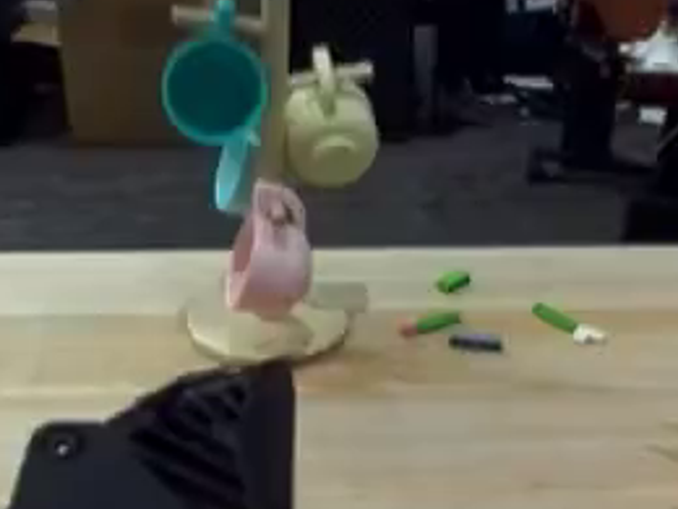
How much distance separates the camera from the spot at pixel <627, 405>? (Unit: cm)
About 53.8 cm.
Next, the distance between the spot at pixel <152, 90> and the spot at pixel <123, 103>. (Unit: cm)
Close to 11.2 cm.
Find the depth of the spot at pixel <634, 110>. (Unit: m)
Depth: 3.447 m.
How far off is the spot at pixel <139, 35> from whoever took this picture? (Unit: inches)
About 123.0 in from the camera.
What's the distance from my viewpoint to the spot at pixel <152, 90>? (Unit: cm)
About 321.1 cm.
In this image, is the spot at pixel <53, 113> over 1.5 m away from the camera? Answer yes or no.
Yes
